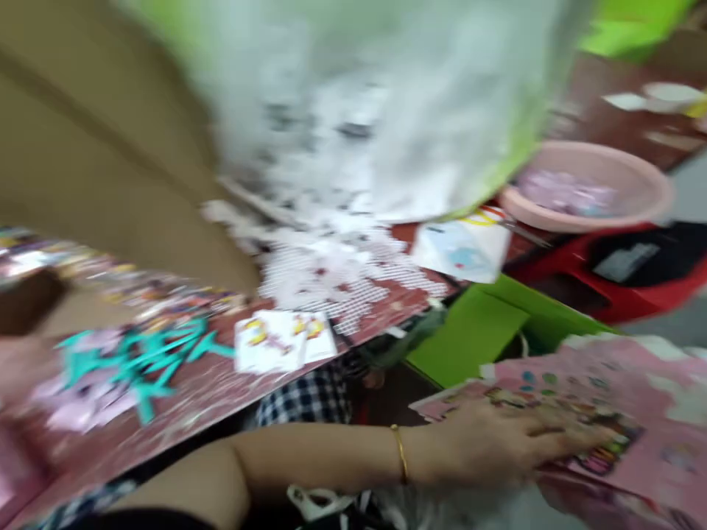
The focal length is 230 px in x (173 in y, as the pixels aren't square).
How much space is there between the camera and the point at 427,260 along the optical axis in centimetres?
40.8

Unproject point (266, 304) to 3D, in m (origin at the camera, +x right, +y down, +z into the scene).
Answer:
(-0.148, 0.089, 0.424)

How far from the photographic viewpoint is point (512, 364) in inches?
14.66

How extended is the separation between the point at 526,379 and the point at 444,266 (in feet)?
0.855

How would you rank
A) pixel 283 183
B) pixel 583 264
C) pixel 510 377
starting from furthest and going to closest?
pixel 583 264 > pixel 283 183 > pixel 510 377

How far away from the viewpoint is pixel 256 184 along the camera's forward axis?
18.01 inches

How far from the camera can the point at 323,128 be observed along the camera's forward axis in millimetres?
352

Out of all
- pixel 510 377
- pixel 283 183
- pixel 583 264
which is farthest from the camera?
pixel 583 264

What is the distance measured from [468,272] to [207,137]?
0.524 m

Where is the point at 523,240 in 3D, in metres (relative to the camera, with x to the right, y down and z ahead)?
(0.314, -0.060, 0.398)

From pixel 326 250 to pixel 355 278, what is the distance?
8.3 cm

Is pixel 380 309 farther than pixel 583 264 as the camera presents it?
No

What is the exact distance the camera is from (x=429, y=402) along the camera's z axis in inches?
12.78

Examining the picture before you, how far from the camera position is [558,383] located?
304 mm

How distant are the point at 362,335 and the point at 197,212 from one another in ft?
1.153

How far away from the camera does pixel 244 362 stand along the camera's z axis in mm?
382

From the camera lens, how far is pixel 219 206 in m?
0.397

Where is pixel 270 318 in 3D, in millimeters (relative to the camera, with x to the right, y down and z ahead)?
(-131, 114, 395)

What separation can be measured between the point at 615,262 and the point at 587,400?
42.0 cm

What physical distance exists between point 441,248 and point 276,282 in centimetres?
29.9

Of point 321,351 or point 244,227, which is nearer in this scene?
point 321,351

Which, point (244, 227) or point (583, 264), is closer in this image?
point (244, 227)

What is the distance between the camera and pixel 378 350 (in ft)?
1.928
